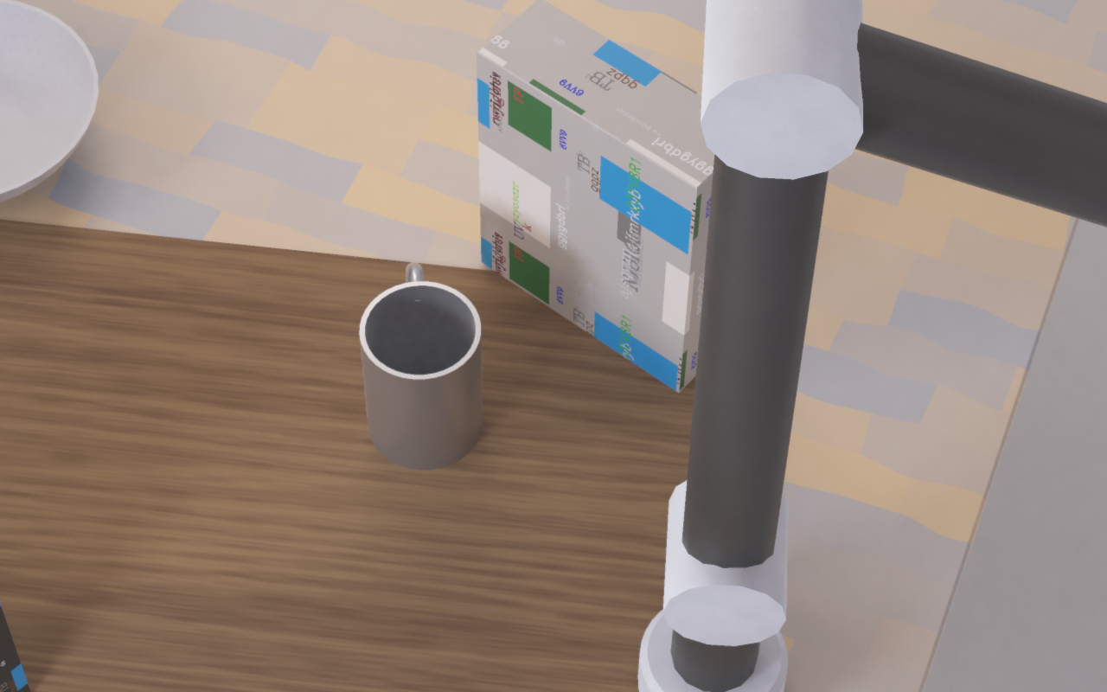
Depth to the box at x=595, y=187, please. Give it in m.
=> 1.38
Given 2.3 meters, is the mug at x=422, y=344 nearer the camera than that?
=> yes
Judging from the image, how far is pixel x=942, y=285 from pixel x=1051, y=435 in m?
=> 0.77
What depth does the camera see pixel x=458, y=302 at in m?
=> 1.40
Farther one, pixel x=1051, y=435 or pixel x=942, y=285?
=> pixel x=1051, y=435
